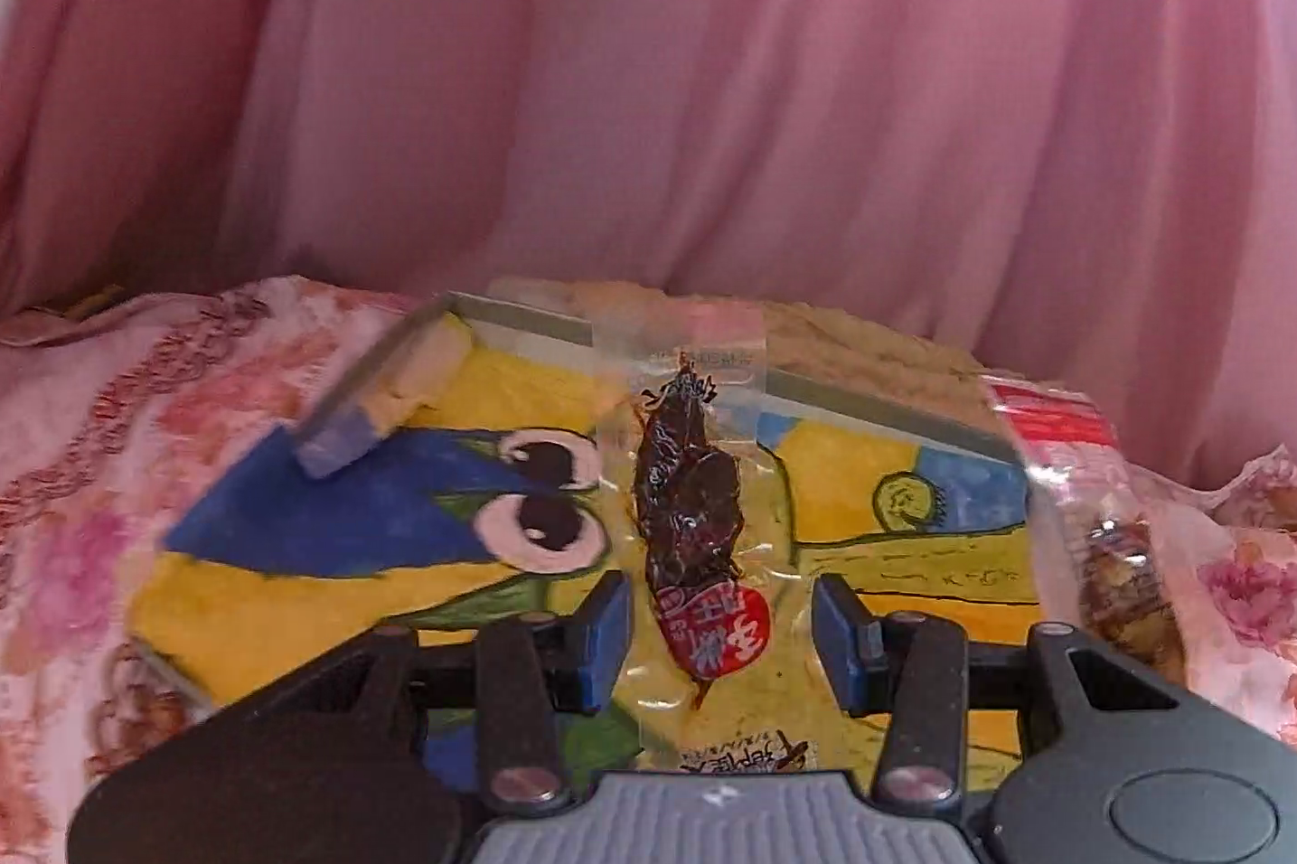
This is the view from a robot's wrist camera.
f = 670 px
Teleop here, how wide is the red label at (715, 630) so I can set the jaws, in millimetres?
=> Approx. 25 mm.
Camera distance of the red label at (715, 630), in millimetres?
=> Approx. 151 mm.
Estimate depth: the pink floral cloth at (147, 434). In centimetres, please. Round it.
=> Approx. 25 cm.
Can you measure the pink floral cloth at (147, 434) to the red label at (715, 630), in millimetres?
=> Approx. 316 mm.
